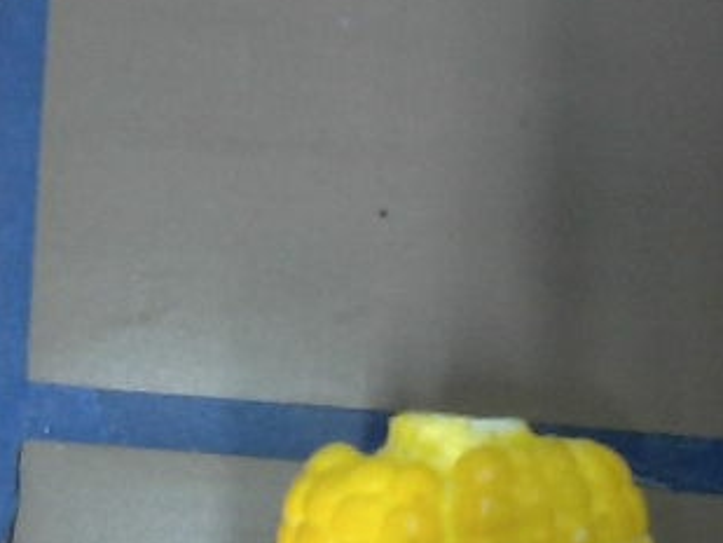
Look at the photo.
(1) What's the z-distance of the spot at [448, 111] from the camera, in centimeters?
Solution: 19.5 cm.
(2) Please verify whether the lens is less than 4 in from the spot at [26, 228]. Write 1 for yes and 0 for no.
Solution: 0
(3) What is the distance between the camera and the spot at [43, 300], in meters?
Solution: 0.194 m.
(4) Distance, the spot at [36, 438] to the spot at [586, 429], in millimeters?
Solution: 98 mm.
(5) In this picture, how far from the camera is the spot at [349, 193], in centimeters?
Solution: 19.4 cm.
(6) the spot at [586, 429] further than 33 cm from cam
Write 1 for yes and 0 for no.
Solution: 0
